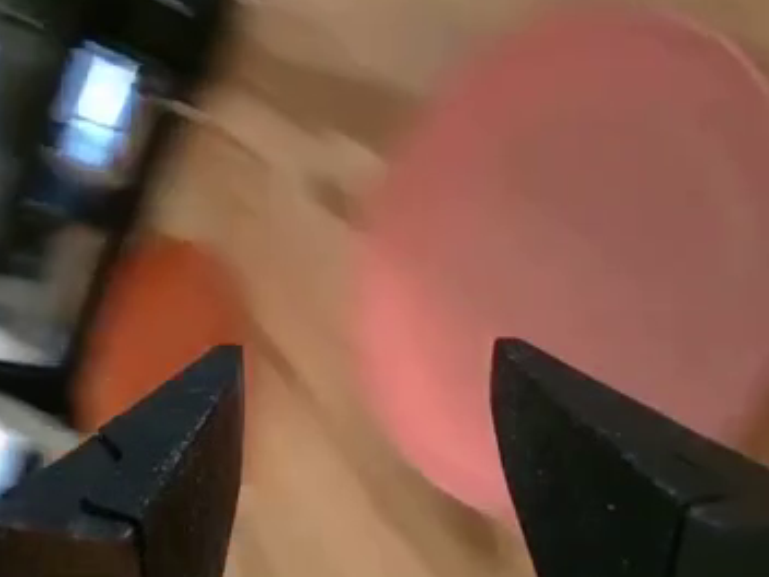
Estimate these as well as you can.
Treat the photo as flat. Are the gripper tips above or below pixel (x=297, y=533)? The gripper tips appear above pixel (x=297, y=533) in the photo.
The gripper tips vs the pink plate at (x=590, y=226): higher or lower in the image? In the image, the gripper tips appear lower than the pink plate at (x=590, y=226).
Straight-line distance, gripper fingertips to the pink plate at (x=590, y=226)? The fingertips are 0.205 m from the pink plate at (x=590, y=226).
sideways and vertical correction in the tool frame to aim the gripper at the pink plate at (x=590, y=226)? In the end effector's frame, pointing the fingers straight at the pink plate at (x=590, y=226) calls for a shift of 0.104 m to the right and 0.034 m down.
